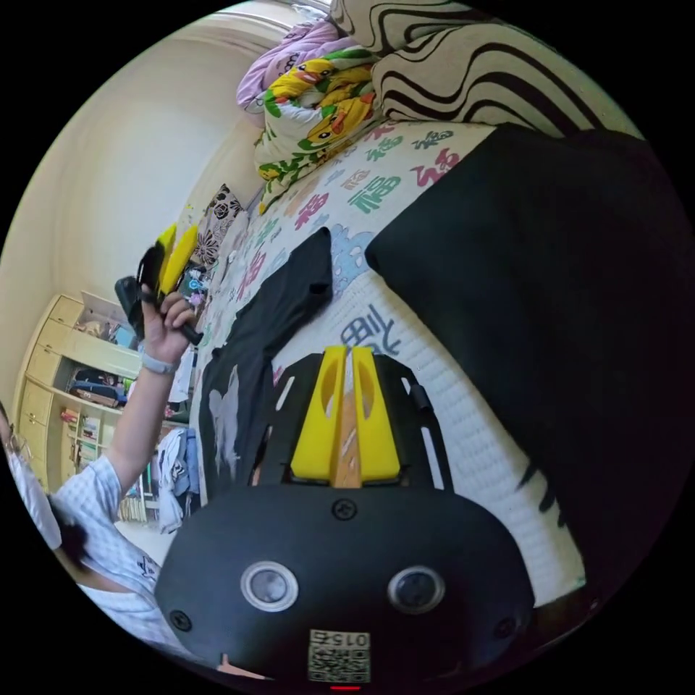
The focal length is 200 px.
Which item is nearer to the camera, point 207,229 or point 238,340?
point 238,340

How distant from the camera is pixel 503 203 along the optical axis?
0.095 meters

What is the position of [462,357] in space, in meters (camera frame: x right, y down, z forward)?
(0.071, 0.003, 0.112)

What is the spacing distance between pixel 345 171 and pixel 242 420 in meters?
0.536

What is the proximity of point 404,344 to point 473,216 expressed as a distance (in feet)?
0.370

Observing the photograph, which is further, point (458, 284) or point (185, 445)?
point (185, 445)

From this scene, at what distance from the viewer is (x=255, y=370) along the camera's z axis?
0.982ft

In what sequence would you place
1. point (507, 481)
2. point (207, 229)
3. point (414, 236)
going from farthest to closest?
point (207, 229) → point (414, 236) → point (507, 481)

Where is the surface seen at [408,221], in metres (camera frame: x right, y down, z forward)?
(0.053, -0.111, 0.149)

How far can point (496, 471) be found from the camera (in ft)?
0.286

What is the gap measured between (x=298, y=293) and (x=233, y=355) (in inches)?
9.82

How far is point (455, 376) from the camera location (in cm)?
12.3

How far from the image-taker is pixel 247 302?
444 mm

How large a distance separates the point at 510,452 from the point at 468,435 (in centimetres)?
2.9

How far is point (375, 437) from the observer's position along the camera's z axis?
69 mm

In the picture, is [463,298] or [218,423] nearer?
[463,298]

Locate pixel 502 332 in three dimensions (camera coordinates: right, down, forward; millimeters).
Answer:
(86, -11, 94)

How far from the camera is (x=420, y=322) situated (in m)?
0.152

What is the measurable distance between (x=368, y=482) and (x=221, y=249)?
1.503m

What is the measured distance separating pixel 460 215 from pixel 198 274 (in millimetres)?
1856

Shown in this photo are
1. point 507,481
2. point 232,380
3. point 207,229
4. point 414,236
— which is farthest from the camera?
point 207,229

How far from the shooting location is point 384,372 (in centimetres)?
9.7

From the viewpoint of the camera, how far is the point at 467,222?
0.372 feet
